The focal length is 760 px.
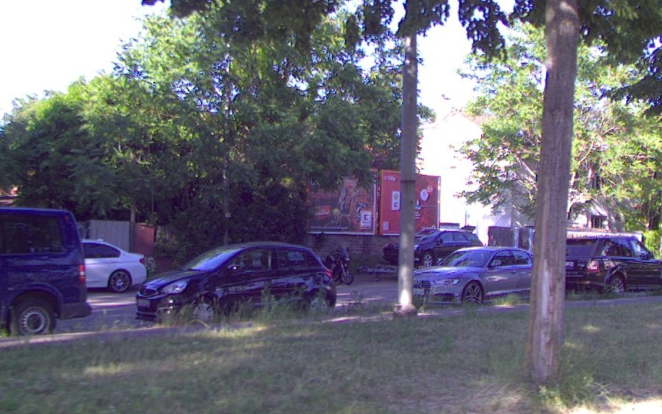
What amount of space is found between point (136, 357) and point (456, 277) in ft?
35.4

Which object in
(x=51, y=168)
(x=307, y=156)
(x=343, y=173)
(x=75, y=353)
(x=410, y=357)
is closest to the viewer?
(x=75, y=353)

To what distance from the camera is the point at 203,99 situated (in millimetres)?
29475

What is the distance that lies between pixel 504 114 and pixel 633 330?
33.0 meters

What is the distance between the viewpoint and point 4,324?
10461 millimetres

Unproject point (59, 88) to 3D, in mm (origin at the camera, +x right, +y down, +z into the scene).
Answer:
(-9987, -4161, 27817)

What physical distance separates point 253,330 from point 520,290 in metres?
10.3

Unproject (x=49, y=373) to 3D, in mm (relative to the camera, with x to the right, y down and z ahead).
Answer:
(-2433, 1387, 6423)

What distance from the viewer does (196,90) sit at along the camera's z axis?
89.9ft

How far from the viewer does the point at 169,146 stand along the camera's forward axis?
2580 cm

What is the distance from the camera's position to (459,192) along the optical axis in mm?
42812

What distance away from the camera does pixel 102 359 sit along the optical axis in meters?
7.10

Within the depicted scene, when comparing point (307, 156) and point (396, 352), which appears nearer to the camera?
point (396, 352)

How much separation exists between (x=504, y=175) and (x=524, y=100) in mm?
3857

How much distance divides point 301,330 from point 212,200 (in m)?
20.5

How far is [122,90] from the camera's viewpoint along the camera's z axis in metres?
25.4

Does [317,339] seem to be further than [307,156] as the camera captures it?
No

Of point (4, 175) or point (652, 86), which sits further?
point (4, 175)

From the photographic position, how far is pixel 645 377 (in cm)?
730

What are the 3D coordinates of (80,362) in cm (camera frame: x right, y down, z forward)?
(-234, 139, 694)

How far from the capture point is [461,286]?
55.7ft

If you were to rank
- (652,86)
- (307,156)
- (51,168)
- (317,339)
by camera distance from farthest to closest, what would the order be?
1. (51,168)
2. (307,156)
3. (652,86)
4. (317,339)

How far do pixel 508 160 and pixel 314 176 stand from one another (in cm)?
2009
